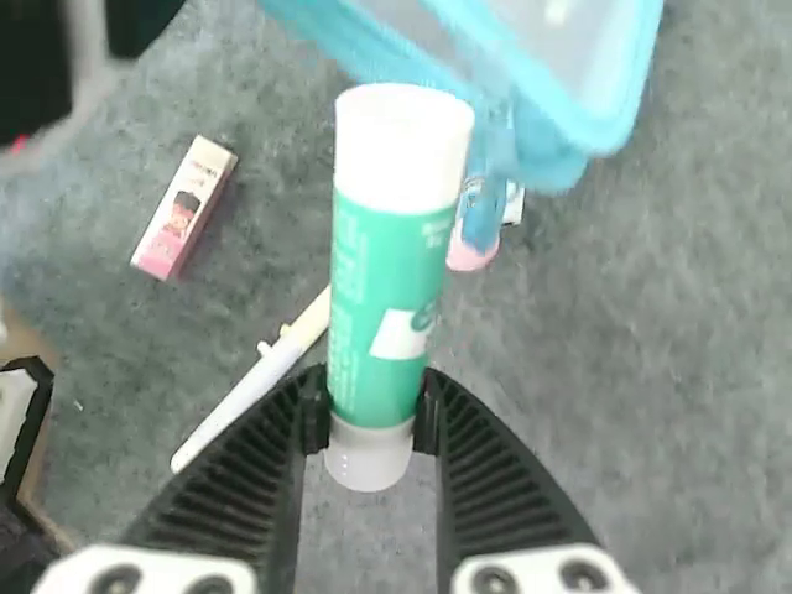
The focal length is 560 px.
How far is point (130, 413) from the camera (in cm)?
24.5
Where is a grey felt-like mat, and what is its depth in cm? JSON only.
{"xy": [644, 371], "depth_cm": 25.8}
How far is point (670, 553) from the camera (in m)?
0.266
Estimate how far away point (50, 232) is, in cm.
23.6
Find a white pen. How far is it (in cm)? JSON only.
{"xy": [253, 378], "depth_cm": 23.9}
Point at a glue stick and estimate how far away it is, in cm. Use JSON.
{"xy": [389, 286], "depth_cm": 9.8}
